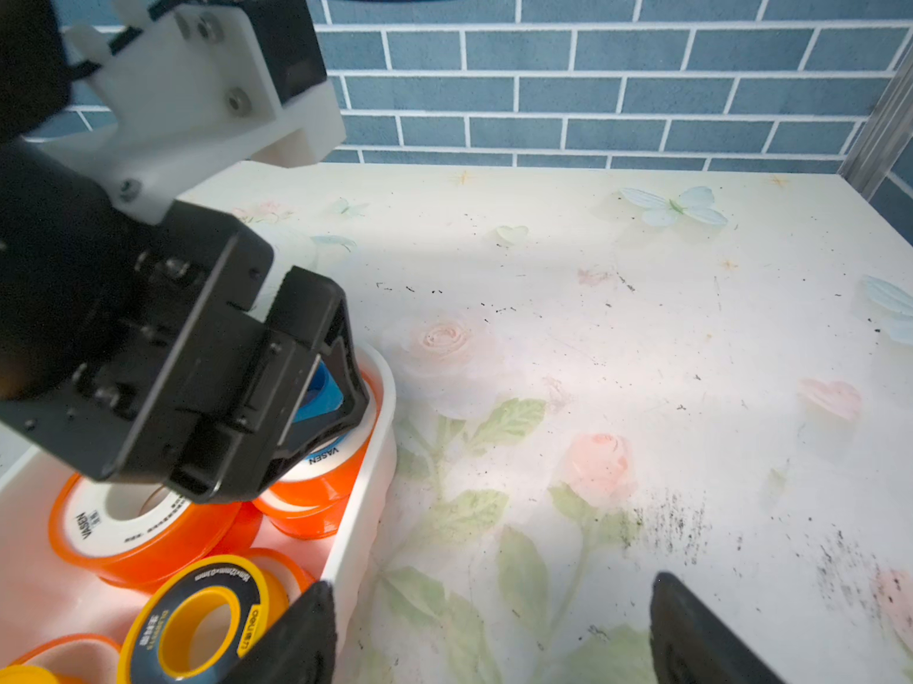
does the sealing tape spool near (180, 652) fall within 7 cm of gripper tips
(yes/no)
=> No
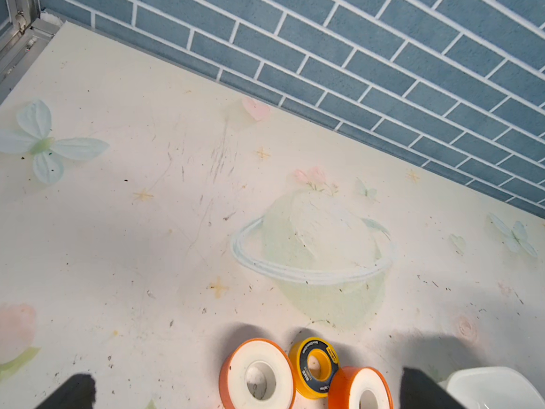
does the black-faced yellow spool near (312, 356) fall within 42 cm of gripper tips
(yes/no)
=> Yes
